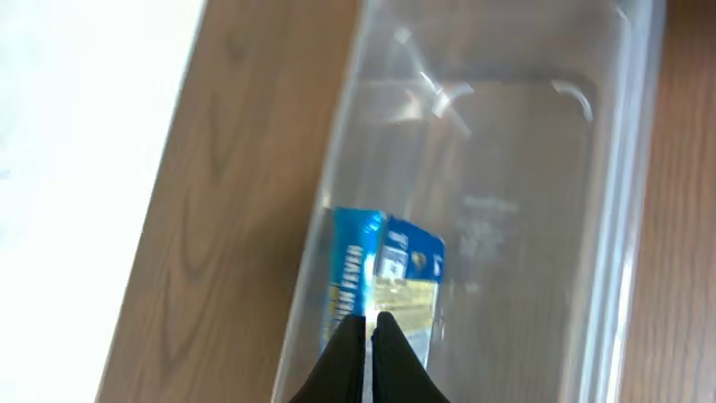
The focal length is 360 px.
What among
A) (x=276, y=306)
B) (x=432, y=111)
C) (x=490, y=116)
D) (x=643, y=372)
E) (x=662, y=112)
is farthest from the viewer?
(x=276, y=306)

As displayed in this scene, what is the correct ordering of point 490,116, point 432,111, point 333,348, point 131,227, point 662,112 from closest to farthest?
point 333,348 → point 662,112 → point 490,116 → point 432,111 → point 131,227

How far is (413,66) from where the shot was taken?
0.295m

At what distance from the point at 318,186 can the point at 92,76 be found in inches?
10.55

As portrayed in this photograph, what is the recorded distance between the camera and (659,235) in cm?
19.7

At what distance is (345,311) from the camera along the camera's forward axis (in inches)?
5.60

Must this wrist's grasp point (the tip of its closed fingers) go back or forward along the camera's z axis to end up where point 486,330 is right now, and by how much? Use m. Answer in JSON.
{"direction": "forward", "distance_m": 0.131}

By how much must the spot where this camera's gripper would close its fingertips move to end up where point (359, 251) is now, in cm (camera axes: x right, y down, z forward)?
(0.1, -1.4, 5.1)

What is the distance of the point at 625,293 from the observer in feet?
0.651

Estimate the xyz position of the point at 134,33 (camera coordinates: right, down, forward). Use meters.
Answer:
(-0.249, -0.187, 0.397)

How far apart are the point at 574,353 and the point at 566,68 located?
0.178 meters

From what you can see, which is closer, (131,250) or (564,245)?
(564,245)

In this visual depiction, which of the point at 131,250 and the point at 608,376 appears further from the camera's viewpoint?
the point at 131,250

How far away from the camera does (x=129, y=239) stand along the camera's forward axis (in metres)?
0.410

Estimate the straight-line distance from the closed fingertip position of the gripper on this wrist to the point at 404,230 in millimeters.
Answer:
89

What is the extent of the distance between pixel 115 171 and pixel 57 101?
83mm

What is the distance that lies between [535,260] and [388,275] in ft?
0.360

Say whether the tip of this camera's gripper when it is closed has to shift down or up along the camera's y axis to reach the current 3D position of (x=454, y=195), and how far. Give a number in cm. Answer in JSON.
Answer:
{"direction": "up", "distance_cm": 3.9}

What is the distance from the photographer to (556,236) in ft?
0.722

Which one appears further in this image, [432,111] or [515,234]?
[432,111]

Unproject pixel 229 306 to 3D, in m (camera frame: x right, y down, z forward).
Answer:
(-0.120, 0.095, 0.331)

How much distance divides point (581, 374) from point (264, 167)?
0.291 metres

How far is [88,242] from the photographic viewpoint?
37.6 cm

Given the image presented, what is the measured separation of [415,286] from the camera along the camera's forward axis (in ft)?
0.644

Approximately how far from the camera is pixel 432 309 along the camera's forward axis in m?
0.221

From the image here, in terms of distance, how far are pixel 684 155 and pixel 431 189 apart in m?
0.145

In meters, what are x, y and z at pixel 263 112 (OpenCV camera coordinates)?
(-0.098, -0.091, 0.366)
